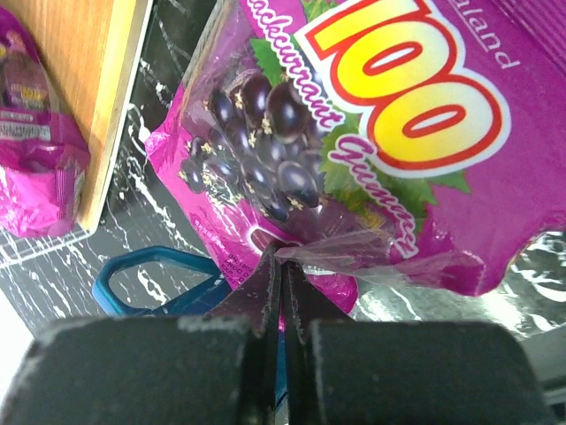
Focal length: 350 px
What's the depth to the point at (467, 128) (inches)? Digits only.
=> 3.3
how about the loose purple bag located at (380, 133), is it farther than 1.5 inches from the camera
Reply YES or NO.
=> YES.
What's the z-distance of the point at (291, 34) from the camera (inches)? Digits only.
=> 3.9
Which of these two is further from the camera: the point at (22, 321), the point at (164, 32)?
=> point at (22, 321)
Work out how far the point at (27, 253) is from the camera's viewpoint. In inches, please. Digits only.
=> 21.4
What's the range from the camera to the point at (366, 237) (inches)? Digits only.
=> 4.3
